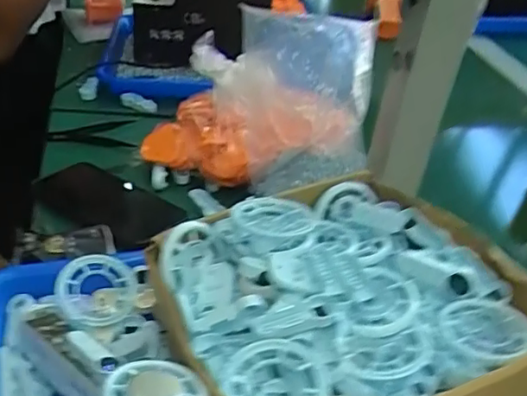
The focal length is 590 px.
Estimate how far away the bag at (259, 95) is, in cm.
56.6
